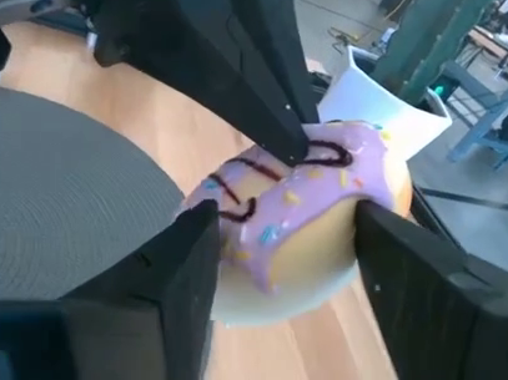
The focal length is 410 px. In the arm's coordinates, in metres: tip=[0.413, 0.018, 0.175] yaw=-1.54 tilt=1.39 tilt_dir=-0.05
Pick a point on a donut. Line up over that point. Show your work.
Donut: pixel (286, 206)
Where the gripper would land: (280, 224)
Error right in the image ≈ 0.000 m
Error up in the image ≈ 0.003 m
Image right, in the arm's axes = (cos(yaw), sin(yaw)) = (cos(-1.54), sin(-1.54)) = (0.031, -1.000)
Image up, in the arm's axes = (-sin(yaw), cos(yaw)) = (1.000, 0.031)
Move = error right · image right + error up · image up = 0.000 · (0.031, -1.000) + 0.003 · (1.000, 0.031) = (0.003, 0.000) m
Goal = tip + move = (0.413, 0.018) + (0.003, 0.000) = (0.416, 0.018) m
Length of the move = √(0.003² + 0.000²) = 0.003 m
Lined up already (within 0.02 m)? 0.003 < 0.02, so yes
